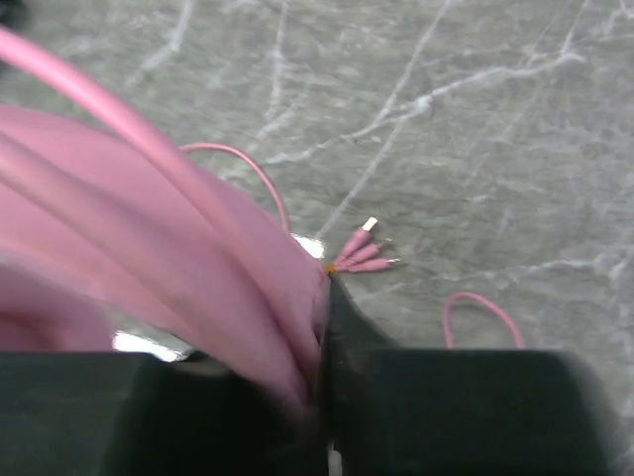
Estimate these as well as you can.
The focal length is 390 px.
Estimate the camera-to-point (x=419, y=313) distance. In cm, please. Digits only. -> 32.6
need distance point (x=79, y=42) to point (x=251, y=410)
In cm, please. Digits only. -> 50.2
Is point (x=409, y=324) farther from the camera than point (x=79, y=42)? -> no
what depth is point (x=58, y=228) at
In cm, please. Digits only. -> 6.6
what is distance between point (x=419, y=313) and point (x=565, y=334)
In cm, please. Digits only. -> 11.6
